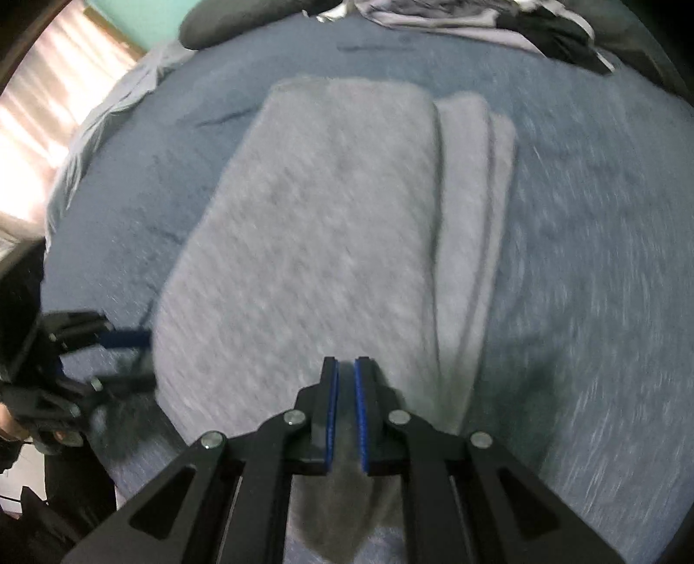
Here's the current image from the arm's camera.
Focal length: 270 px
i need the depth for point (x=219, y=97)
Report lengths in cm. 34.3 centimetres
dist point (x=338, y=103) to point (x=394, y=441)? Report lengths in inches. 8.3 inches
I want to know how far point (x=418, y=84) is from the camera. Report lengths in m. 0.221 metres
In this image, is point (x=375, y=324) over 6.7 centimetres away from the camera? Yep
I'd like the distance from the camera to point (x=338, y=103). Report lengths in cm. 16.0 centimetres
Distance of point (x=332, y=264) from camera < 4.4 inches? Nope
